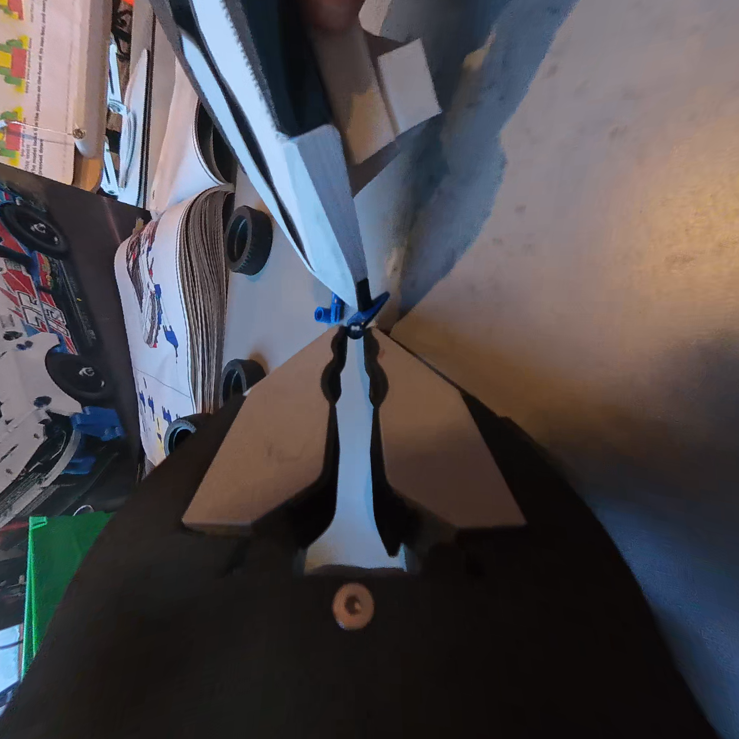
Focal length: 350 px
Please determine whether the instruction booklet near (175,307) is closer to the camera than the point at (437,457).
No
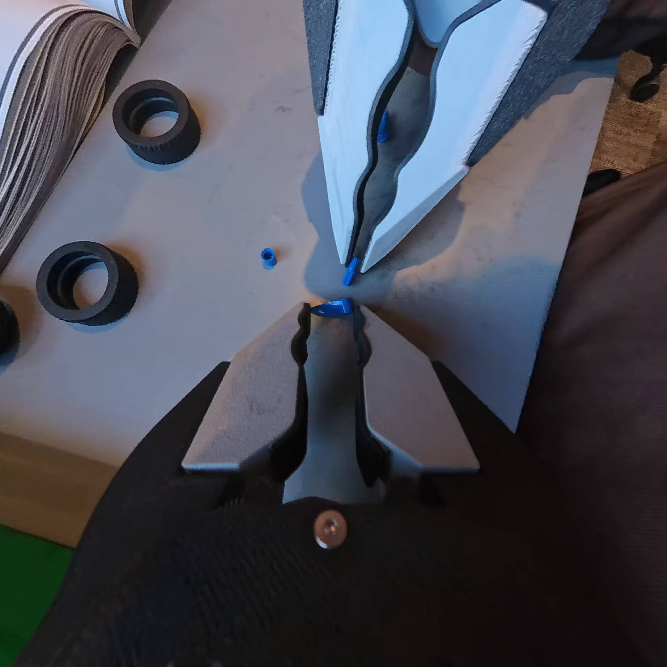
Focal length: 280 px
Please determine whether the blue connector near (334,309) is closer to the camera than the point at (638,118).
Yes
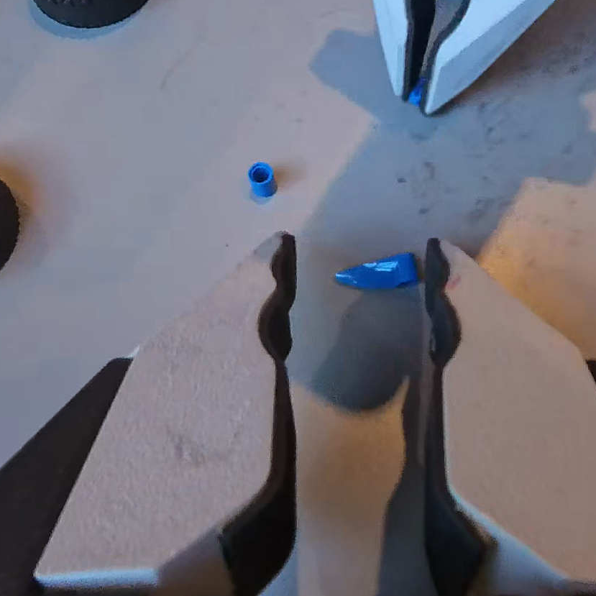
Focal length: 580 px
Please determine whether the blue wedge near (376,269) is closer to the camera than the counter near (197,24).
Yes
